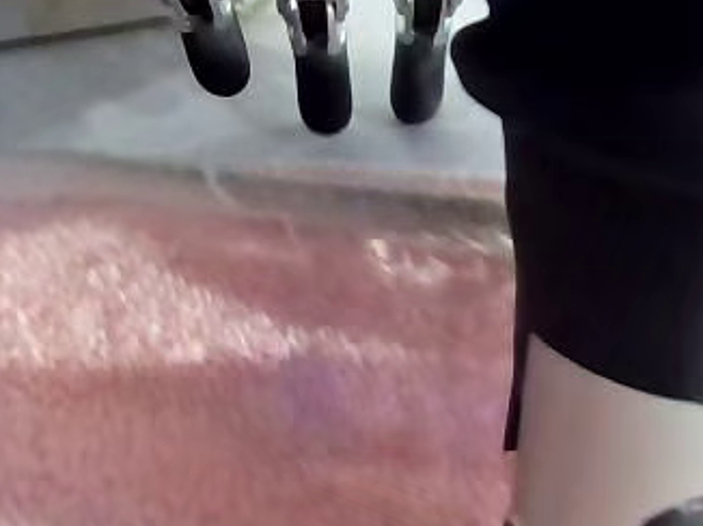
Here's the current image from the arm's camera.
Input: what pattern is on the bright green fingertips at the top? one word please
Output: black
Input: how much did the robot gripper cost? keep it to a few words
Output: can't tell from the photo
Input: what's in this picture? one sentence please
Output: a close-up view past a robot hand's dark fingertips and a black and pale arm-like part, with a blurry pinkish surface below and a greyish-white area behind it.
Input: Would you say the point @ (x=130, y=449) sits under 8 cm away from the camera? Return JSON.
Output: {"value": false}
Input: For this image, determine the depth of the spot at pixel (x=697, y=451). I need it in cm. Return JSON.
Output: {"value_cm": 6.3}
